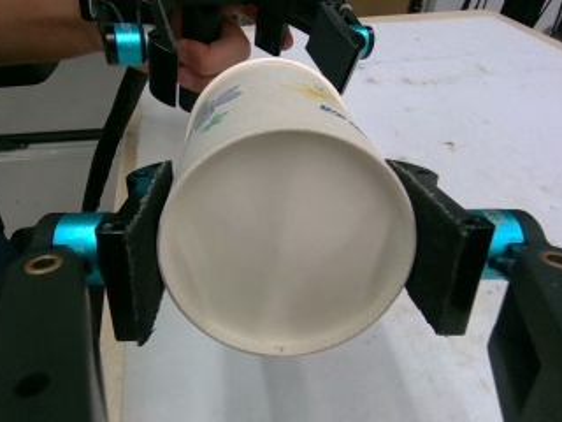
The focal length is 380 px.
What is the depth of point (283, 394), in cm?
17.3
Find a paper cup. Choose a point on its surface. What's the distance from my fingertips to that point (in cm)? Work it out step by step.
Where the fingertips would meet: pixel (277, 232), depth: about 11.2 cm
Paper cup: pixel (287, 238), depth: about 8.4 cm
Forward = object depth - fingertip depth = 8.4 - 11.2 = -2.8 cm
Right of the fingertips: about 0.0 cm
Down from the fingertips: about 0.0 cm
Distance = sqrt(forward^2 + right^2 + down^2) = sqrt((-2.8)^2 + 0.0^2 + 0.0^2) = 2.8 cm
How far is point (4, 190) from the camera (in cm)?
121.2
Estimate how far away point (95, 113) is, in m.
1.51
